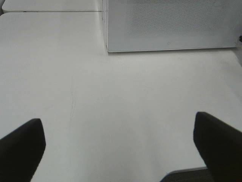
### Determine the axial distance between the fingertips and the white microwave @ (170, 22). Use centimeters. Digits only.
38.7

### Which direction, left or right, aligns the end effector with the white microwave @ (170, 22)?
right

